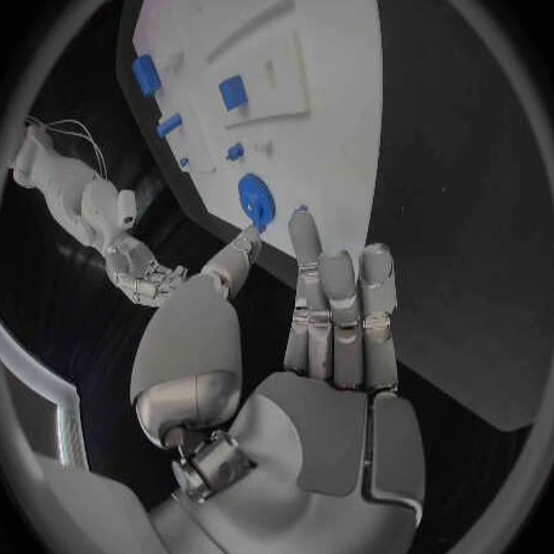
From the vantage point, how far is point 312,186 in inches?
5.90

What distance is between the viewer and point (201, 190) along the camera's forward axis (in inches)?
13.96

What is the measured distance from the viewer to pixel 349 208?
137 mm

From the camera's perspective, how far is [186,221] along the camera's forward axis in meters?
1.307

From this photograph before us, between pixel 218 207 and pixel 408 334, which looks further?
pixel 218 207

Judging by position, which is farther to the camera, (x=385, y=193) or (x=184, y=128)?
(x=184, y=128)

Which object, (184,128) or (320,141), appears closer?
(320,141)

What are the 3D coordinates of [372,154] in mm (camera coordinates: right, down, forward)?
(67, -69, 93)

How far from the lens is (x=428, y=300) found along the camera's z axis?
0.426ft

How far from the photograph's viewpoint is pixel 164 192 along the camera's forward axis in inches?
40.63

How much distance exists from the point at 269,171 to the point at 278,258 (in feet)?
0.536

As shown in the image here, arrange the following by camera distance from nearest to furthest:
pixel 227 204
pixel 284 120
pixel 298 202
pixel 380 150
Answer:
pixel 380 150 → pixel 284 120 → pixel 298 202 → pixel 227 204

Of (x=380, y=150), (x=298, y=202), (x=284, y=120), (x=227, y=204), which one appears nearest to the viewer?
(x=380, y=150)

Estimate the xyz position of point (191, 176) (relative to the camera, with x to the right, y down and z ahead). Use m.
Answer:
(-0.208, -0.195, 0.344)

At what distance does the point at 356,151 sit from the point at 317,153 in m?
0.034

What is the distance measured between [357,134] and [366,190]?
0.037 metres

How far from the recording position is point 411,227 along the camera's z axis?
0.108 meters

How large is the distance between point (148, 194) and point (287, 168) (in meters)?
1.290

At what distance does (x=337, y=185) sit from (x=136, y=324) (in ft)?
4.261

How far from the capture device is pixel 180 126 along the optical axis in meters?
0.199

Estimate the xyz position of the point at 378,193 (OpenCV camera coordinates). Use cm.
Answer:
(8.1, -5.4, 11.2)

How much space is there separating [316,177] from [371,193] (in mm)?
51

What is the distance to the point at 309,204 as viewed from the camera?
0.169 metres
